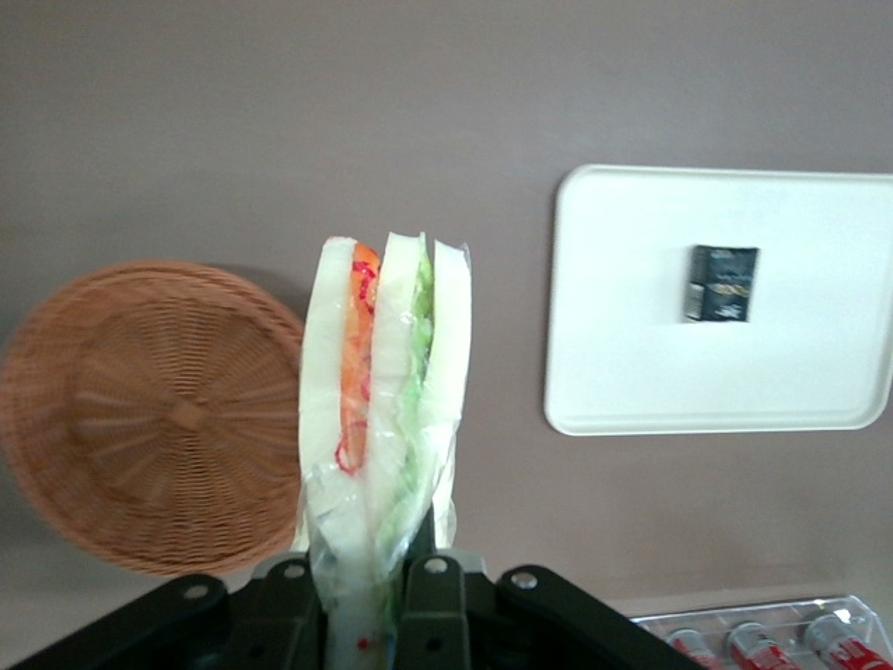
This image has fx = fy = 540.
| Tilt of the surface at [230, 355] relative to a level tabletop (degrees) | 4 deg |
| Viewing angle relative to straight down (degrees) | 13 deg |
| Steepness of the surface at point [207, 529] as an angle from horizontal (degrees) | 52 deg |
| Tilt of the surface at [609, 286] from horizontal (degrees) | 1 deg |
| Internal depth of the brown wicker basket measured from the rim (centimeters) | 5 centimeters |
